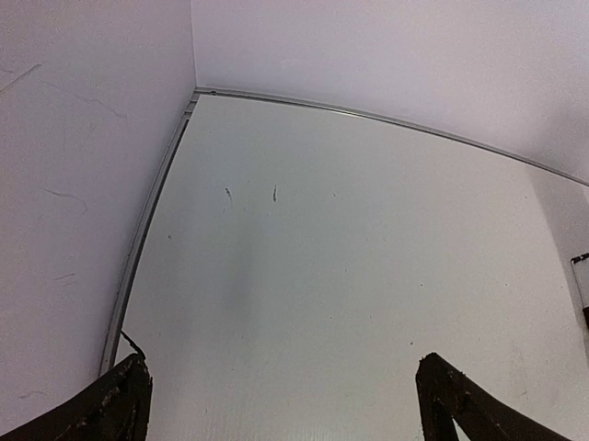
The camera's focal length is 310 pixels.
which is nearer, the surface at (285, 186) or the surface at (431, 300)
the surface at (431, 300)
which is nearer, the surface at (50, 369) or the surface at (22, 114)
the surface at (22, 114)
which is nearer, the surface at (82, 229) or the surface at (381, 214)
the surface at (82, 229)
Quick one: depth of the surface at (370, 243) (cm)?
40.5 centimeters
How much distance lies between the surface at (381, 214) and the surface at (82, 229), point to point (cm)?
37.4 centimeters
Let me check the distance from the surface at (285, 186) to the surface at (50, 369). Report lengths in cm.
36.3 centimeters
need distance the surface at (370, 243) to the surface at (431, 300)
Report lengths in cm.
11.3 centimeters
